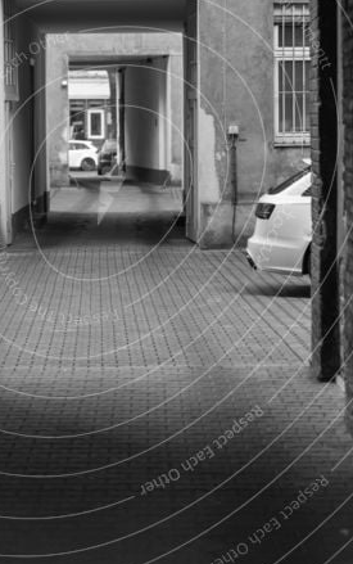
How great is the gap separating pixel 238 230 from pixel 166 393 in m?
11.1

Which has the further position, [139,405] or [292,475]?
[139,405]

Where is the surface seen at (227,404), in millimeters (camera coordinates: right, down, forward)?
(367, 875, 9029)

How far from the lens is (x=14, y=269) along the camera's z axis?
17835mm

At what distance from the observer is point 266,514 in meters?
6.46

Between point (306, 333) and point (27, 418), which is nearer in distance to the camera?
point (27, 418)

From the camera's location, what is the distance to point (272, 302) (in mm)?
14686

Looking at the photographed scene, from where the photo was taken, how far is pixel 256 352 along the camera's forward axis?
36.8 ft

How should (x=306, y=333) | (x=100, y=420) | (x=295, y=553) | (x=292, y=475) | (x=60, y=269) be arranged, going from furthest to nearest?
(x=60, y=269)
(x=306, y=333)
(x=100, y=420)
(x=292, y=475)
(x=295, y=553)

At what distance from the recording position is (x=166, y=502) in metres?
6.69

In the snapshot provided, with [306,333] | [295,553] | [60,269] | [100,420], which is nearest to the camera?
[295,553]

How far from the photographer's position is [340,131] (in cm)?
963

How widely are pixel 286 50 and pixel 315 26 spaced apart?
36.5 ft

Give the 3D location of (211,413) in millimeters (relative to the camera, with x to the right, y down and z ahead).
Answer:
(240, 911, 8742)

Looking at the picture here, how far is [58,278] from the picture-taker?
16722mm

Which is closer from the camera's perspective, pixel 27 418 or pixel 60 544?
pixel 60 544

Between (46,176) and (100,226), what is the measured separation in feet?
11.6

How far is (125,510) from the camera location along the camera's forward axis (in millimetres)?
6551

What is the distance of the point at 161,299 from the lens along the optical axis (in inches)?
582

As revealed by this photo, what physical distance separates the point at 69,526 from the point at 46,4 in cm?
1781

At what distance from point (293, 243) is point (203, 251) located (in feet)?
16.7

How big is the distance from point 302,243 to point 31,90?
39.7ft

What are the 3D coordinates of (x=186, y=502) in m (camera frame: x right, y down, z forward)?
(0.05, 1.17, 6.69)
